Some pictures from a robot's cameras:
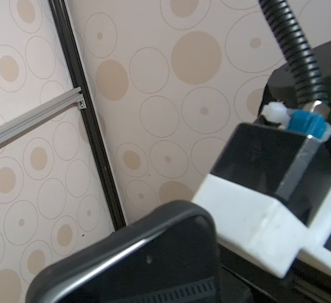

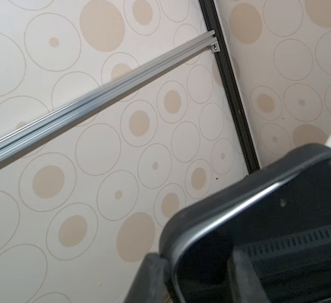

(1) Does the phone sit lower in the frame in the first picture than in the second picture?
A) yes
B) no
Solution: A)
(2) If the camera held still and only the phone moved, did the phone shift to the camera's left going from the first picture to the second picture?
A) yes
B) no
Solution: B)
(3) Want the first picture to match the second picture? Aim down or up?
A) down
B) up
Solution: A)
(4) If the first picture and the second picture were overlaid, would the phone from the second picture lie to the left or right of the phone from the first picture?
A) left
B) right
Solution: B)
